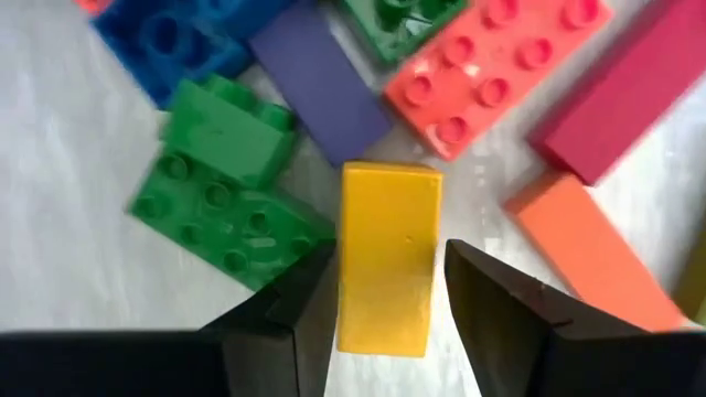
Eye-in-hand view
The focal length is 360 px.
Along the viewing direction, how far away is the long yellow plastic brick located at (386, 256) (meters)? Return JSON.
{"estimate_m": 0.109}
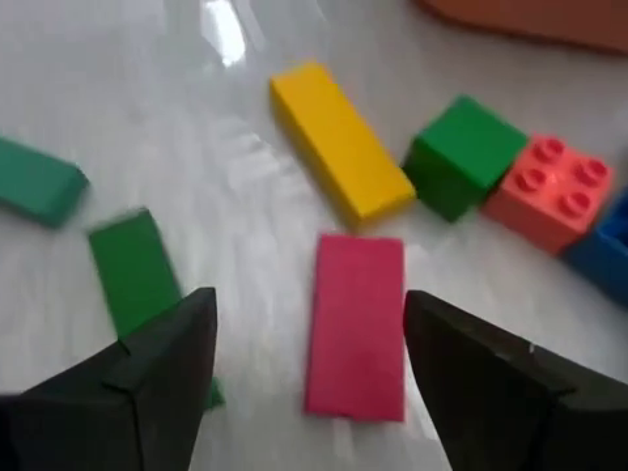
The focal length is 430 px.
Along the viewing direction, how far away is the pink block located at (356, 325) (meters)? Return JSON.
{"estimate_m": 0.140}
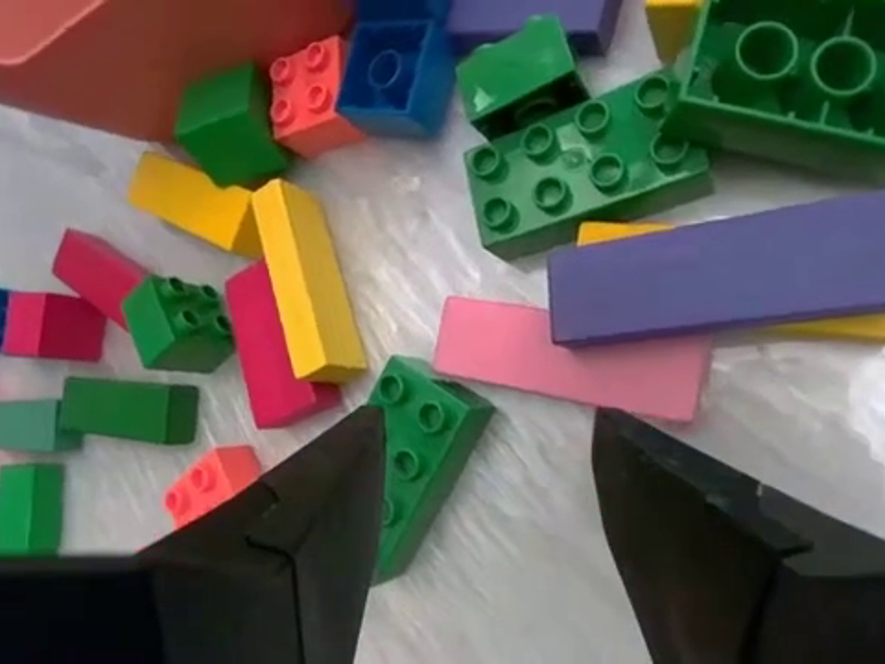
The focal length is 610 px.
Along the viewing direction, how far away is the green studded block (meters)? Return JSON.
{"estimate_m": 0.178}
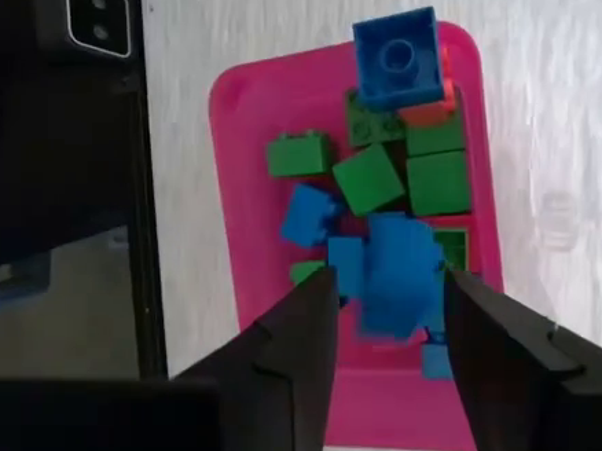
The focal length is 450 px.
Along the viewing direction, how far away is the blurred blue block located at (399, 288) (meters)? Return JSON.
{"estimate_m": 0.213}
